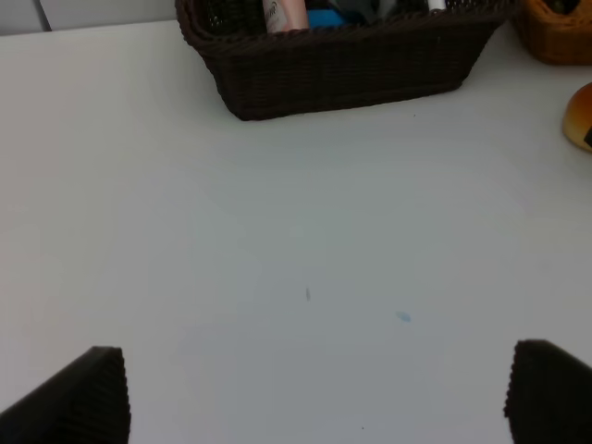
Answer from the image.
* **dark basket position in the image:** (342, 56)
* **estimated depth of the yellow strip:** Not found.
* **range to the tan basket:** 22 inches.
